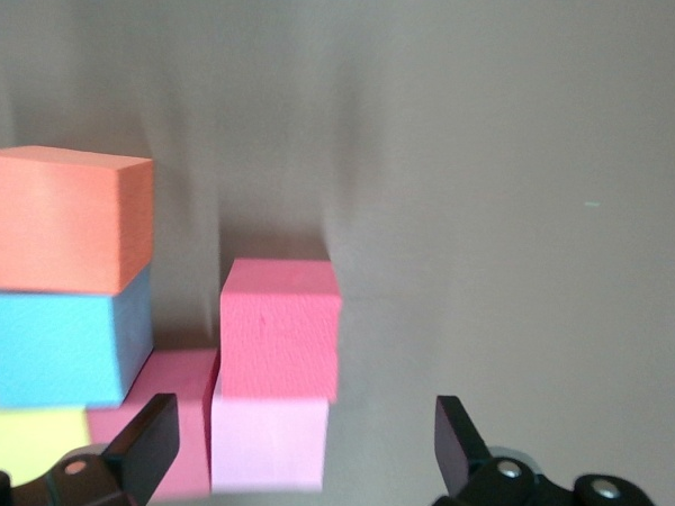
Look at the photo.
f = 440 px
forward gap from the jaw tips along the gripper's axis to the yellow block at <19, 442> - 50 mm
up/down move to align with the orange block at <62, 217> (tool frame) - 76 mm up
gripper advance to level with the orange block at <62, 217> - 37 mm
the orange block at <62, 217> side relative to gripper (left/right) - left
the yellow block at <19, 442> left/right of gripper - left
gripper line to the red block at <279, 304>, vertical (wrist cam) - 36 mm up
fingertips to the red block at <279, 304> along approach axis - 45 mm
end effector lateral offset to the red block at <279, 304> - 16 mm to the left
